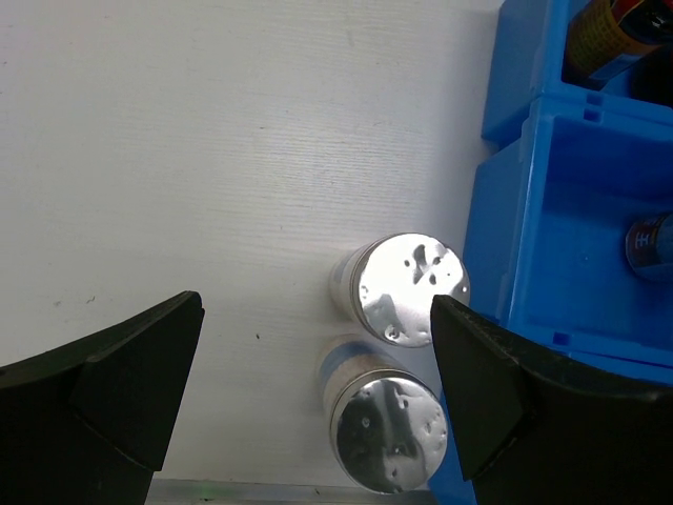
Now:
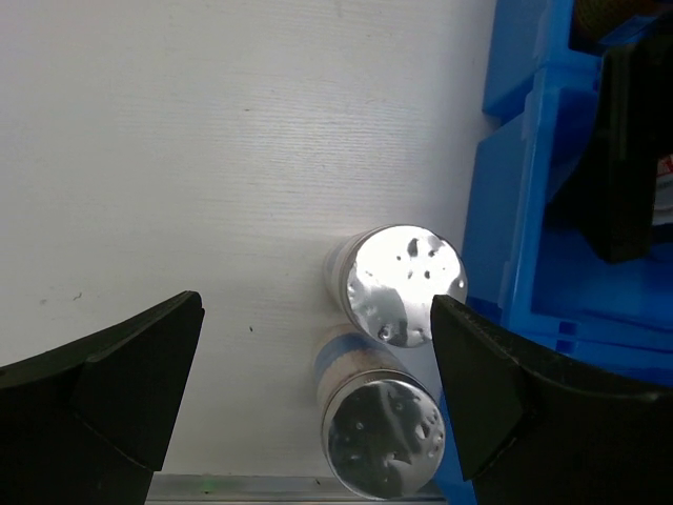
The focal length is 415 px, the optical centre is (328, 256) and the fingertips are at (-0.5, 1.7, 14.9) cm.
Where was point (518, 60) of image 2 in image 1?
[516, 90]
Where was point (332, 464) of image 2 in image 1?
[341, 459]
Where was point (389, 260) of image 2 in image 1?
[398, 265]
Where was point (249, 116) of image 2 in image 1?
[263, 133]
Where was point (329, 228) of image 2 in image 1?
[336, 242]
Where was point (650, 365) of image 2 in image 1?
[640, 376]
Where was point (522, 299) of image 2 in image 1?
[518, 309]
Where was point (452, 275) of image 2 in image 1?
[456, 280]
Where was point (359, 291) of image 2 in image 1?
[369, 293]
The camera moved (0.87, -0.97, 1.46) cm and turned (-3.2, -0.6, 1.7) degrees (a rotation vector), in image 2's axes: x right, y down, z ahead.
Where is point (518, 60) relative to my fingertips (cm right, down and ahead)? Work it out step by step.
Match in image 1: (516, 90)
Lens distortion: small
Corrected for the turn = (516, 90) rotated by (3.2, 0.6, -1.7) degrees = (521, 56)
Parallax in y = 56 - 60 = -4 px, too small to triangulate
Depth ≈ 28.0 cm
Right of the camera ≈ 13.0 cm
Down from the camera ≈ -13.4 cm
From the fingertips = (right, down, depth) - fingertips = (13.0, -13.4, 28.0) - (-0.5, 1.7, 14.9) = (13.5, -15.1, 13.1) cm
Between the fingers? no
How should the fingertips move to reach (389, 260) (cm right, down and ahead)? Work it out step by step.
Match in image 1: (398, 265)
Lens distortion: small
Corrected for the turn = (398, 265) rotated by (3.2, 0.6, -1.7) degrees = (402, 240)
Parallax in y = 240 - 260 = -20 px
Pixels from centre = 240 - 256 = -16 px
Depth = (focal length × move down - pixels from centre × move ahead) / parallax = (415 × (-0.97) - (-16) × 1.46) / (-20) = (-402.55 - (-23.36)) / (-20) = -379.19 / (-20) = 19.0 cm
Right of the camera = (x - centre x) × depth / focal length = (389 - 328) × 19.0 / 415 = 2.8 cm
Down from the camera = (y - centre y) × depth / focal length = (260 - 256) × 19.0 / 415 = 0.2 cm
From the fingertips = (right, down, depth) - fingertips = (2.8, 0.2, 19.0) - (-0.5, 1.7, 14.9) = (3.3, -1.5, 4.1) cm
Between the fingers? no
